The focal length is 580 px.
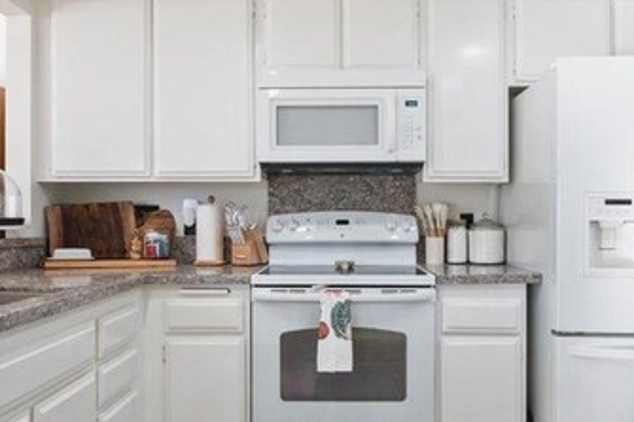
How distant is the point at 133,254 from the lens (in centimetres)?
290

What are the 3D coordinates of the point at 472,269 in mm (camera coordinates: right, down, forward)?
(716, 272, 2662)

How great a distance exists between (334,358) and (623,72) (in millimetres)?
1571

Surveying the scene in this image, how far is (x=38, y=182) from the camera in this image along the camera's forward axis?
9.55ft

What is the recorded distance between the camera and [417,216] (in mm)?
3049

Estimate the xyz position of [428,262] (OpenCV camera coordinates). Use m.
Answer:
(0.57, 0.26, 2.94)

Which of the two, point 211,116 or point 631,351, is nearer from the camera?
point 631,351

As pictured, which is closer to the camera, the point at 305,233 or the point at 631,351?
the point at 631,351

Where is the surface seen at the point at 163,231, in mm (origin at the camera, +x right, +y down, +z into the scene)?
(-767, 108, 2945)

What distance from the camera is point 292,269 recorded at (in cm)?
269

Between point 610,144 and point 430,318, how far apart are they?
0.97 metres

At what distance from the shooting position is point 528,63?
2.79 metres

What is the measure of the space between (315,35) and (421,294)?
4.39 feet

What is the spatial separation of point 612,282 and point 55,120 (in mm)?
2584

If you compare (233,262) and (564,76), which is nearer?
(564,76)

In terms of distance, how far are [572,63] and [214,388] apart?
195cm

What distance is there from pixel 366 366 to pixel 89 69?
1.92 m

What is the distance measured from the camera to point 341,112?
2.72 m

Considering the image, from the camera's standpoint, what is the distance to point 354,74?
2.72 meters

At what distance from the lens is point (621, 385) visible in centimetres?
219

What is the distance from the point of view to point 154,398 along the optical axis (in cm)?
247
